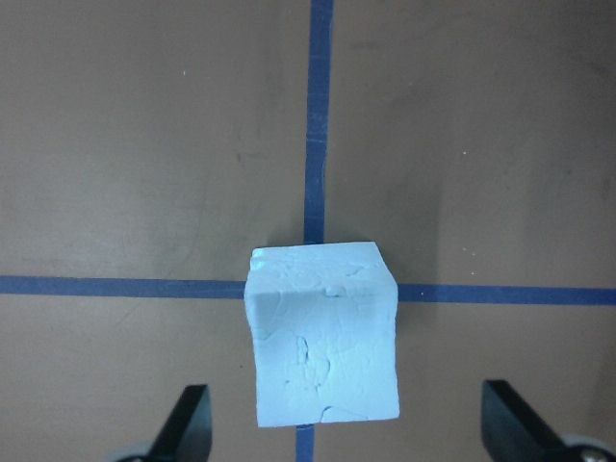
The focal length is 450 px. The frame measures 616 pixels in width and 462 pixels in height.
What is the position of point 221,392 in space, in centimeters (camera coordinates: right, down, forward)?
(-4.9, 8.9, 24.6)

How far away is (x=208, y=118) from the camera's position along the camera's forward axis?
0.207m

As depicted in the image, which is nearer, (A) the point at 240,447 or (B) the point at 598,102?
(B) the point at 598,102

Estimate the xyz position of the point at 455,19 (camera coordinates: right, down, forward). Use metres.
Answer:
(0.065, -0.094, 0.199)

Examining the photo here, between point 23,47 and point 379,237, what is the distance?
18.4 cm

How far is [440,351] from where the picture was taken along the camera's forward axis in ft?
0.799

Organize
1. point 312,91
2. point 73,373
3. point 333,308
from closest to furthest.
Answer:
point 333,308 → point 312,91 → point 73,373

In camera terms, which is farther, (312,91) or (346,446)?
(346,446)

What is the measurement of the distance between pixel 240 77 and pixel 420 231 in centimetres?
11.3

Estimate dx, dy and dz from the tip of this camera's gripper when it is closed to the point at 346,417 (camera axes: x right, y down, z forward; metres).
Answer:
(0.003, 0.018, 0.022)

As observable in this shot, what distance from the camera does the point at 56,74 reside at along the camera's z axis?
199 mm

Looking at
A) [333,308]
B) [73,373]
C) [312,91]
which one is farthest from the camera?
[73,373]

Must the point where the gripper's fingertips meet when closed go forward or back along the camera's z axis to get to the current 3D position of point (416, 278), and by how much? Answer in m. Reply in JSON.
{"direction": "forward", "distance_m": 0.071}

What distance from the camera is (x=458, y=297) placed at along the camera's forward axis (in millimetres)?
235

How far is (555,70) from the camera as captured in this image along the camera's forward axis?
20.6 centimetres

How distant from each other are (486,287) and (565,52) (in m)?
0.118

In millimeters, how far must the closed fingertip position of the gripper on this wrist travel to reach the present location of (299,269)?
53

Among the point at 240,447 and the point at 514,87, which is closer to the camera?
the point at 514,87

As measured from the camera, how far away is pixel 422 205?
0.725 feet

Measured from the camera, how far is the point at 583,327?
0.242 metres

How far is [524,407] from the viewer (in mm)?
124

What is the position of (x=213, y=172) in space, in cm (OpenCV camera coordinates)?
(-4.6, -2.8, 21.3)

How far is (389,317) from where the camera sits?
0.172 m

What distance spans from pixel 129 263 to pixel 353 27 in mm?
155

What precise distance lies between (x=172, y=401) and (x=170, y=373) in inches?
0.69

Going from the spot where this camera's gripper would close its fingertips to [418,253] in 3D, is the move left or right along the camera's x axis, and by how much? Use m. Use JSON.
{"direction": "right", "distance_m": 0.043}

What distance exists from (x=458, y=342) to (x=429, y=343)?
0.016 metres
